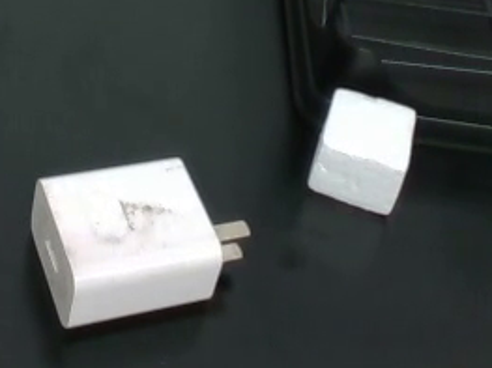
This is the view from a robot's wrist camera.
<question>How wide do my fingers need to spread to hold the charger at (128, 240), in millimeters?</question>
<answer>approximately 60 mm</answer>
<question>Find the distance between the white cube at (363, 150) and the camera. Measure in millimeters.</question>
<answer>approximately 423 mm</answer>
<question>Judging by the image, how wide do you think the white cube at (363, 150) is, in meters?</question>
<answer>approximately 0.034 m</answer>
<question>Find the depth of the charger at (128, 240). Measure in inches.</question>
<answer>approximately 14.9 in</answer>
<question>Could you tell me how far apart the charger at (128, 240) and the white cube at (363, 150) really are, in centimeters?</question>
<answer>approximately 10.0 cm</answer>
